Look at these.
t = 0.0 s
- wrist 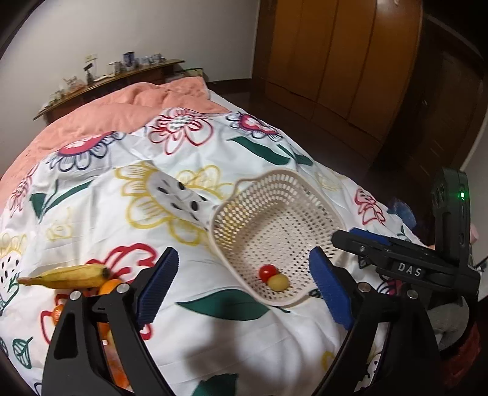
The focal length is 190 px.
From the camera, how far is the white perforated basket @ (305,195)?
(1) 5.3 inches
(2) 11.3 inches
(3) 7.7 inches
2
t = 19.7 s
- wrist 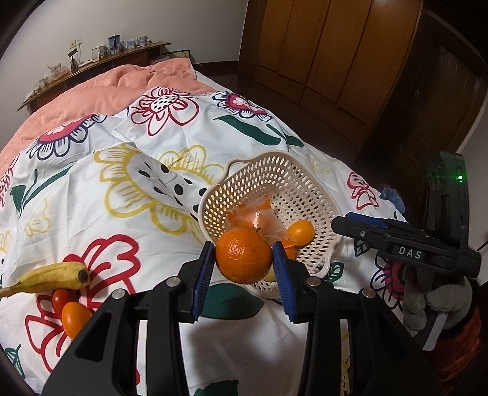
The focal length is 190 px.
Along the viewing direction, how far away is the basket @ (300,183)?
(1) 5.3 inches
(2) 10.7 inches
2
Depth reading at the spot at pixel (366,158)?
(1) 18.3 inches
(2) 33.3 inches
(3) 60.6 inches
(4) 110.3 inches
3
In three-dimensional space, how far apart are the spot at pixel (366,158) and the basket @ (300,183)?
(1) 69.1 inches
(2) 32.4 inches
1
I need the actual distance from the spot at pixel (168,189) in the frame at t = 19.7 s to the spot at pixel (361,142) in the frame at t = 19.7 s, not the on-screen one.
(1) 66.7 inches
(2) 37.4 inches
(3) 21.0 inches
1
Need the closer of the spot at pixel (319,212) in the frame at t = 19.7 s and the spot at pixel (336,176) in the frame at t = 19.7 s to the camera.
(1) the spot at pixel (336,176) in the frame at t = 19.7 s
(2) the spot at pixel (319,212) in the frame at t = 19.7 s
2
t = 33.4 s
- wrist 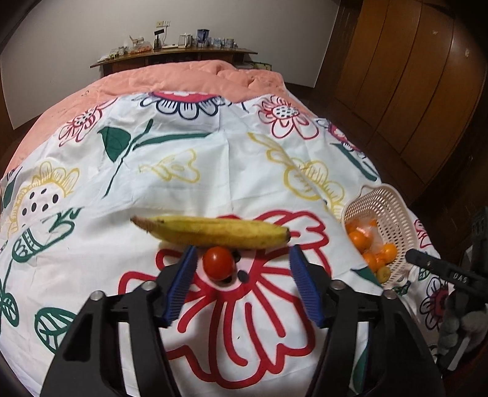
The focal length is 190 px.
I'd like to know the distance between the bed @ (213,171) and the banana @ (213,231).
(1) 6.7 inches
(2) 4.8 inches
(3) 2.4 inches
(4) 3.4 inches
4
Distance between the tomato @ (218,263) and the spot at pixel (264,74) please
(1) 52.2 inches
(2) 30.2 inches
1
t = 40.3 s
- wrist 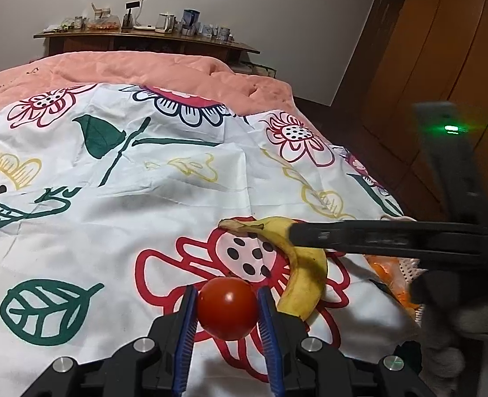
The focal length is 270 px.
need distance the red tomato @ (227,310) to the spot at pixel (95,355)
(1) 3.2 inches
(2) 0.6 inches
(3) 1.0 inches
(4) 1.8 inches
1
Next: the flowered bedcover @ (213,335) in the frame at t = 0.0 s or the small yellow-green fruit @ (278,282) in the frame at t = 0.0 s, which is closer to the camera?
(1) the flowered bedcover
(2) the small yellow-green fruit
1
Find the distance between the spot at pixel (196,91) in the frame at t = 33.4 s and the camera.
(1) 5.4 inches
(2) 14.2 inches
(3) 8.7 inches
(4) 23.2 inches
4
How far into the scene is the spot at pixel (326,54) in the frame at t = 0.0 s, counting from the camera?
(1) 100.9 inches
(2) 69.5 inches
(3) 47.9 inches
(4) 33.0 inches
3
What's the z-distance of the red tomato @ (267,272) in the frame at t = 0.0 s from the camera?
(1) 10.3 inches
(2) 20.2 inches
1
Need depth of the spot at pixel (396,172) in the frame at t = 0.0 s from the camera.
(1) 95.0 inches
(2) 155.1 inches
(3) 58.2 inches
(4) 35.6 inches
3
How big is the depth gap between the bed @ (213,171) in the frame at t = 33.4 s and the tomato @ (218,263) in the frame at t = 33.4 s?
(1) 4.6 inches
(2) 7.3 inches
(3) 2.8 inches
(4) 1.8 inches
3
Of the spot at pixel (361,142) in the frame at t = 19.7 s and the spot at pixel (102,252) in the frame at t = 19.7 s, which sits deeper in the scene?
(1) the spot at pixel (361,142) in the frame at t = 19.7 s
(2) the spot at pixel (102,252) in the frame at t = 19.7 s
1
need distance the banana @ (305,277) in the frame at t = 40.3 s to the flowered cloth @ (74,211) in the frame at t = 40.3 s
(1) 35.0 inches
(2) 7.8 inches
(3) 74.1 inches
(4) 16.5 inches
2
